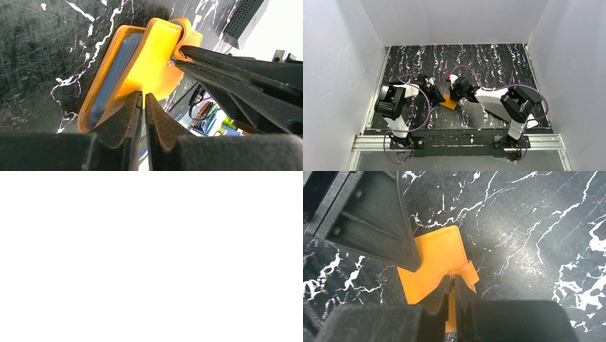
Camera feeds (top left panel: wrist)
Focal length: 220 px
How far into the scene is the card holder @ (147, 64), counting from the camera? Tell me briefly.
Answer: Looks like 5.2 inches.
